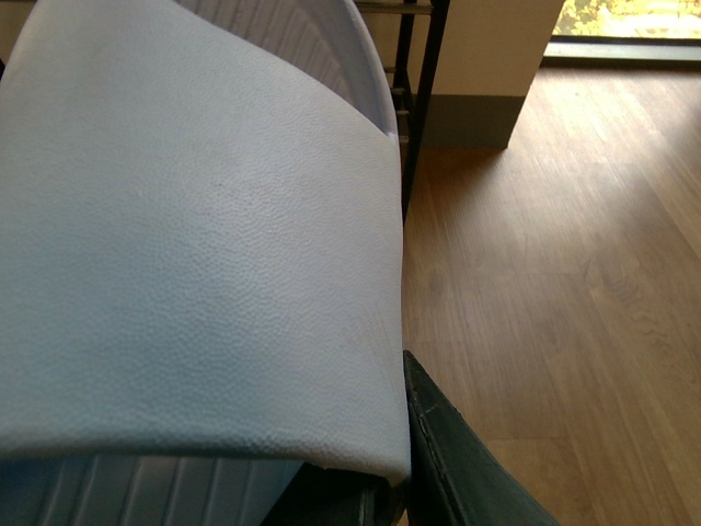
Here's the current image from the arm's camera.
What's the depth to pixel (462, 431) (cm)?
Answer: 7.1
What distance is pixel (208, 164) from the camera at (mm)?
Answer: 61
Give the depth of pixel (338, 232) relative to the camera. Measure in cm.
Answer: 6.9
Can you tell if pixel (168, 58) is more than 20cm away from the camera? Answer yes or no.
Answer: No
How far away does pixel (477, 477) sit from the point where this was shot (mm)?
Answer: 63
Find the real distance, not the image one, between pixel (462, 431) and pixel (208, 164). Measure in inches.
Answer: 2.2
